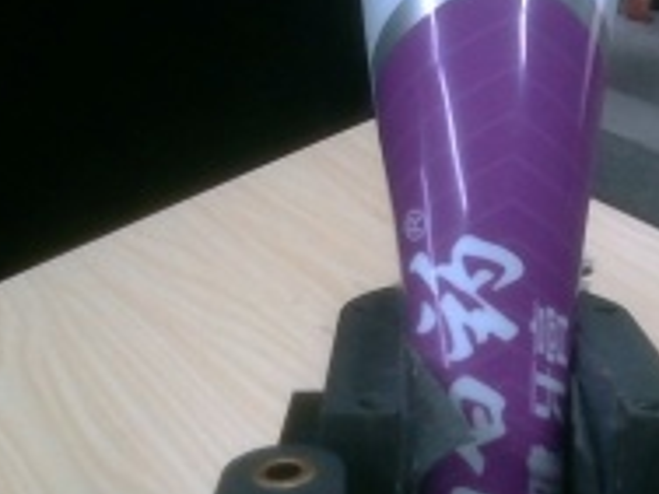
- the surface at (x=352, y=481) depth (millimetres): 73
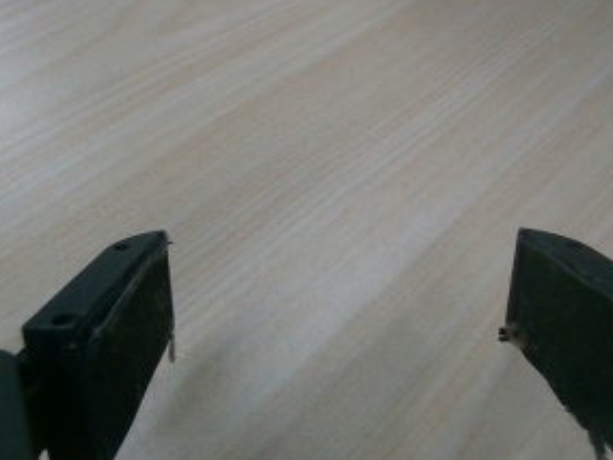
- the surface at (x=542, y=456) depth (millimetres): 111
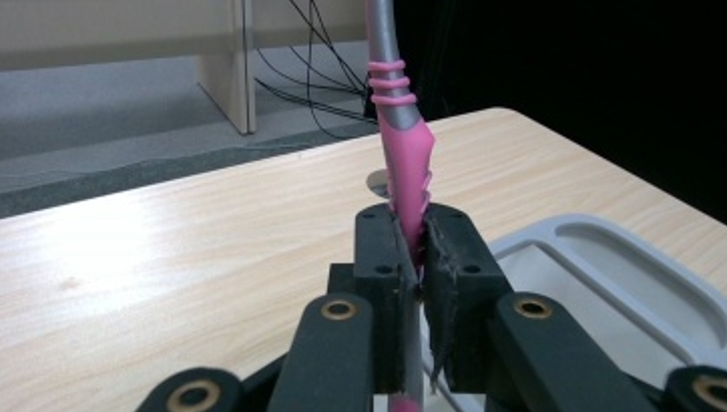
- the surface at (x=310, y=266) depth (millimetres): 304
